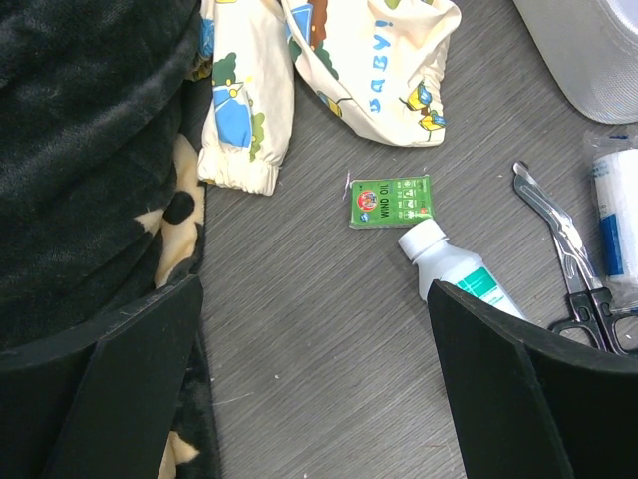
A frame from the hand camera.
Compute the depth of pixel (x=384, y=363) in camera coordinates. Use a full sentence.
Along the camera's viewing axis, pixel (x=384, y=363) is 28.3 centimeters out.
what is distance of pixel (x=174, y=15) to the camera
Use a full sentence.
Pixel (x=174, y=15) has a depth from the camera of 27.2 centimeters.
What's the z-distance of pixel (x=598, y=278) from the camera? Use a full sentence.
The distance between the lens and pixel (x=598, y=278) is 25.1 centimeters.
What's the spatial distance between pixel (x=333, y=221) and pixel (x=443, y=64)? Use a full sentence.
distance from pixel (x=333, y=221) to pixel (x=443, y=64) is roughly 14.5 centimeters
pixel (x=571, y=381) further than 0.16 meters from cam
no
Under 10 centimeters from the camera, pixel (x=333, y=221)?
no
